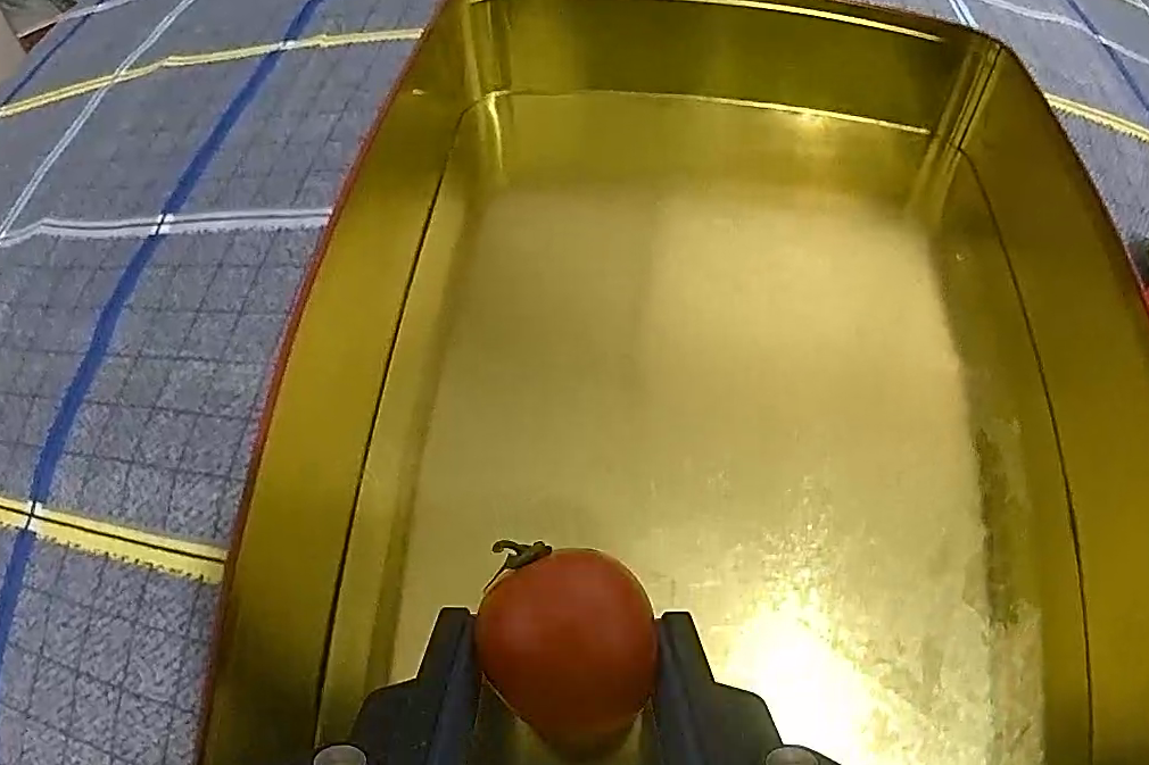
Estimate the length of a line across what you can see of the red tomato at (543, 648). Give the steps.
Actual size: about 2.9 cm
Endpoints: (476, 642), (656, 660)
Size in the image = sqrt((656 - 476)^2 + (660 - 642)^2) = 181 px
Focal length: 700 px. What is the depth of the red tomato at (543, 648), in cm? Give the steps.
Depth = focal length * actual size / size in the image = 700 * 2.9 / 181 = 11.2 cm
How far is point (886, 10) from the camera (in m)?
0.164
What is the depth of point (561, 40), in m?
0.192
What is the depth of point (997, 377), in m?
0.162
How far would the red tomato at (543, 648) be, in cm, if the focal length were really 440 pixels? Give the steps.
Depth = focal length * actual size / size in the image = 440 * 2.9 / 181 = 7.0 cm
